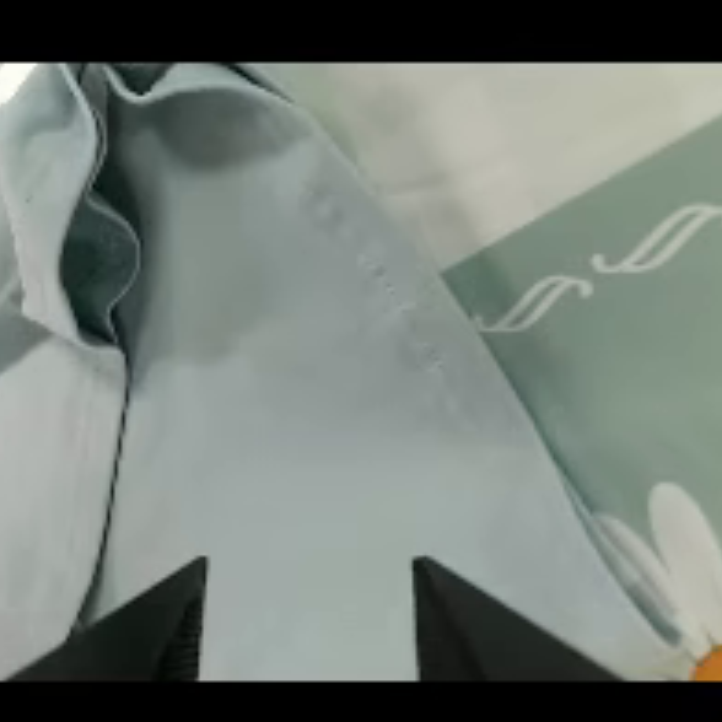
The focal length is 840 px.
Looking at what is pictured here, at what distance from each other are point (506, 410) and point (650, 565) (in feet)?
0.177

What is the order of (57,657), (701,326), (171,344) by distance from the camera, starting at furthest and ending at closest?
(171,344) → (701,326) → (57,657)

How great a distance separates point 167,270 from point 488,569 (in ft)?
0.482

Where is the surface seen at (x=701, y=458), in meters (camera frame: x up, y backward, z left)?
(-0.023, -0.203, -0.080)

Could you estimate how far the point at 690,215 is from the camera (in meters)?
0.197

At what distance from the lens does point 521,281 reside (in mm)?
226

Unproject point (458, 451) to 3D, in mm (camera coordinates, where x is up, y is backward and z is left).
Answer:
(-26, -246, -28)

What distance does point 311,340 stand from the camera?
10.54 inches

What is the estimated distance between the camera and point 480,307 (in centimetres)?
23.4

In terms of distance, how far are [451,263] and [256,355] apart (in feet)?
0.253

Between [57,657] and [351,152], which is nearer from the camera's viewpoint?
[57,657]

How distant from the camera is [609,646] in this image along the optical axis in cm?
22.7

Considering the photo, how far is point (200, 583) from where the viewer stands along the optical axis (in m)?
0.173

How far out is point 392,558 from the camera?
0.261 metres

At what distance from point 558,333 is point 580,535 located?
0.055m

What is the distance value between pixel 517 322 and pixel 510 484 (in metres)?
0.046

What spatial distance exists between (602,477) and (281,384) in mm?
105

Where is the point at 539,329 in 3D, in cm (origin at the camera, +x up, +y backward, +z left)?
(0.8, -22.5, -4.6)

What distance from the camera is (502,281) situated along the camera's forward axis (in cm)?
22.9

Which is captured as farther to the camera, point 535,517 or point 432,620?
point 535,517

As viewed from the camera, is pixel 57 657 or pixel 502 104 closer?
pixel 57 657

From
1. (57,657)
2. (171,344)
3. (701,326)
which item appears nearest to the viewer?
(57,657)

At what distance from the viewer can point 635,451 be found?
215 mm
